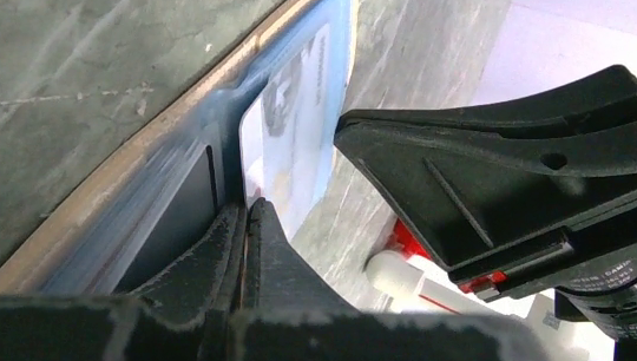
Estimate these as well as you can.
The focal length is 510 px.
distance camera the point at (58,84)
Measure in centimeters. ~7.9 cm.
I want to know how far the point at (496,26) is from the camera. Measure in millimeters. ~737 mm.
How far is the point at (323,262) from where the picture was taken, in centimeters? ~31.4 cm.
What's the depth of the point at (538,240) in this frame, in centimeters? ~21.0 cm.
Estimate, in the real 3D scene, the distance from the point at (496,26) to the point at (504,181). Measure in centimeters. ~60.4 cm.
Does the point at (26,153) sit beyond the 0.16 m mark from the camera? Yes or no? No.
